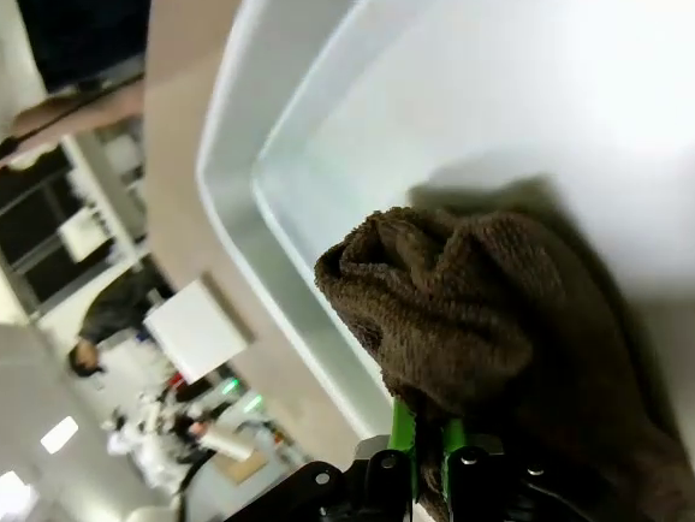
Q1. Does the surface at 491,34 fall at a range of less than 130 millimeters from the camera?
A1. Yes

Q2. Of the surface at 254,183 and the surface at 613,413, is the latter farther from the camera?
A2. No

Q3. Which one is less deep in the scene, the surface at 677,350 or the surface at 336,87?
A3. surface at 677,350

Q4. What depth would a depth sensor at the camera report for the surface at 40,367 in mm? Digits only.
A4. 4189

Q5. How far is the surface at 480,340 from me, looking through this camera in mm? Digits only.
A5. 105

